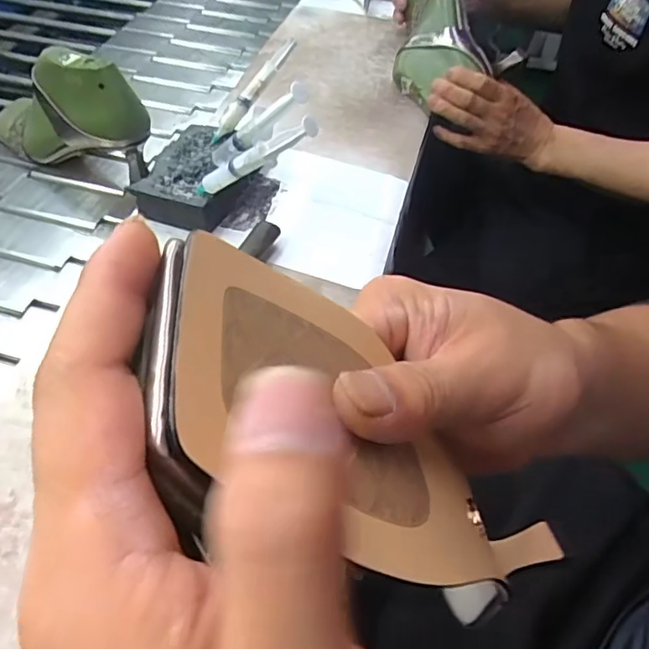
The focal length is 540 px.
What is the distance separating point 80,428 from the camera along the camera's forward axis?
4.15 inches

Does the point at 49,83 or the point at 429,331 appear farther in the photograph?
the point at 49,83

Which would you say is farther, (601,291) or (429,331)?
(601,291)

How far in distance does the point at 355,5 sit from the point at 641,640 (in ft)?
2.948

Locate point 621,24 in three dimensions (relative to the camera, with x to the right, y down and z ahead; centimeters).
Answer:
(35.0, -35.3, 63.7)

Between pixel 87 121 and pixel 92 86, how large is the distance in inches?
1.52

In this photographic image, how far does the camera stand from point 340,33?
0.806 metres

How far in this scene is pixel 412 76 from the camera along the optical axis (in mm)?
678

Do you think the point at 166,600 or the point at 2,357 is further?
the point at 2,357

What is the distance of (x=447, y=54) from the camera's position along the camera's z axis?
2.170 feet

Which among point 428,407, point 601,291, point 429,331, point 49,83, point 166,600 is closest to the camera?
point 166,600

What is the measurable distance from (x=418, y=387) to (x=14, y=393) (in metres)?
0.347

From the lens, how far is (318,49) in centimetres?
76.9

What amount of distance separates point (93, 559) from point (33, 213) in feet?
2.011

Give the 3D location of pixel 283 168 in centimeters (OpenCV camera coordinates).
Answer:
(-4.3, -16.5, 57.0)

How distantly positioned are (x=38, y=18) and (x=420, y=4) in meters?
0.669

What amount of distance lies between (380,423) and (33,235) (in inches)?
21.90

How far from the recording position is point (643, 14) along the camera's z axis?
1.993 feet

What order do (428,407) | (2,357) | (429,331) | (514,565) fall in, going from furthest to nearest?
1. (2,357)
2. (514,565)
3. (429,331)
4. (428,407)

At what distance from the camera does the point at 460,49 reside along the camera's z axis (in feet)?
2.154

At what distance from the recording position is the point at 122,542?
0.098m

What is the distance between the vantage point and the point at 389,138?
2.081 ft

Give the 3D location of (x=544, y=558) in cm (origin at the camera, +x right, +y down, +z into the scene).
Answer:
(10.7, 11.3, 26.3)
